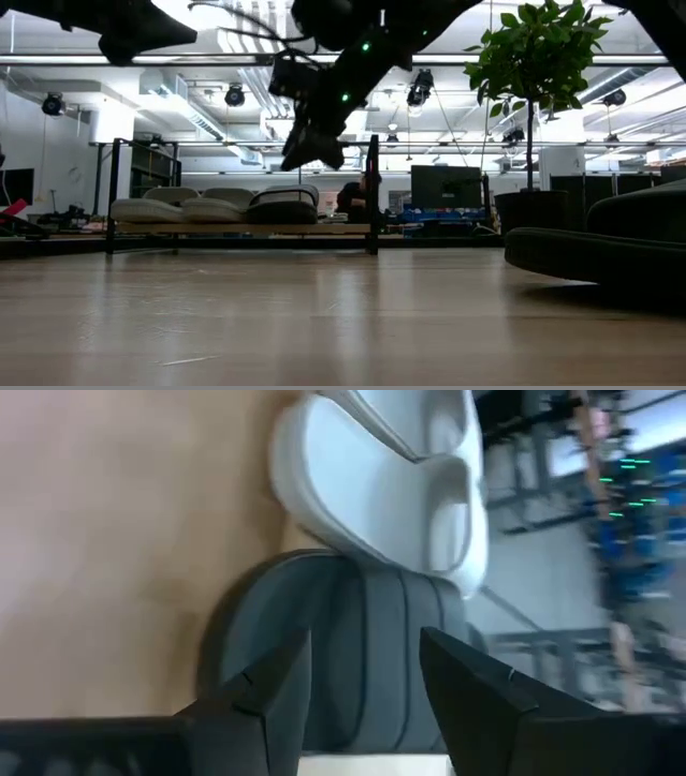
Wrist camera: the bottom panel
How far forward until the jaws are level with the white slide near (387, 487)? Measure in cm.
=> Approximately 15 cm.
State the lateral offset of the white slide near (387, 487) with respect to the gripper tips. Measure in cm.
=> Close to 2 cm to the right.
